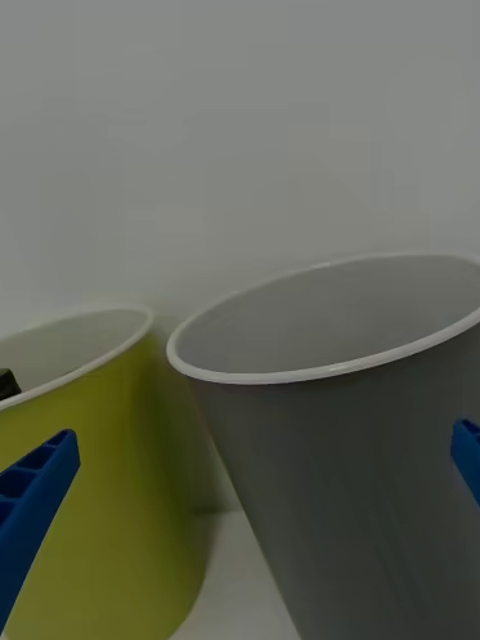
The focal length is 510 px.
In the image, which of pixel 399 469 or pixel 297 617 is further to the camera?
pixel 297 617

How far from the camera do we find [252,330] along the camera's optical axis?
0.395m

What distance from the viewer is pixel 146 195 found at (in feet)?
1.345

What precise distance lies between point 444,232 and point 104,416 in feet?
0.926

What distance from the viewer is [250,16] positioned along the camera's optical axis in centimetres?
34.5

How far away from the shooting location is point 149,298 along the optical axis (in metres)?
0.447

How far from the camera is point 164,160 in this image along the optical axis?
1.300 ft

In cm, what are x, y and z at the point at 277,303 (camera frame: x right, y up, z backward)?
(3.0, 1.4, -40.4)

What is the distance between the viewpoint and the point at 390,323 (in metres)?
0.386

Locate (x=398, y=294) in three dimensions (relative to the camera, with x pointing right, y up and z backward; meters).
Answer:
(0.120, 0.020, -0.377)

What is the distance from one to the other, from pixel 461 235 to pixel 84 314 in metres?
0.328

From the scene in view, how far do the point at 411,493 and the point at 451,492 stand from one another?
25mm

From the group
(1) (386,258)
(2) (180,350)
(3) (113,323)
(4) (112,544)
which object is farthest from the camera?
(3) (113,323)

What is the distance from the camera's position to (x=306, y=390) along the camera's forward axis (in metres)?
0.228

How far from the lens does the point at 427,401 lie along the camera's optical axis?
9.16 inches

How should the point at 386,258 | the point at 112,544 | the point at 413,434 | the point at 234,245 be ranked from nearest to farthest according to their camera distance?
the point at 413,434 < the point at 112,544 < the point at 386,258 < the point at 234,245

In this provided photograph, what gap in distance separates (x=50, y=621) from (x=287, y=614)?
167 mm

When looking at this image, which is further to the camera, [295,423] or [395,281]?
[395,281]

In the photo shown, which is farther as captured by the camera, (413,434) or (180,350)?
(180,350)

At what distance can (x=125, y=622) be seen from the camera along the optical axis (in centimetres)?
37.1

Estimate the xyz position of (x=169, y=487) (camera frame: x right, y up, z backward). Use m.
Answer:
(-0.053, -0.127, -0.393)

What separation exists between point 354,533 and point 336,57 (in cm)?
31.0

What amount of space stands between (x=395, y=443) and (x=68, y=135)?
0.336m
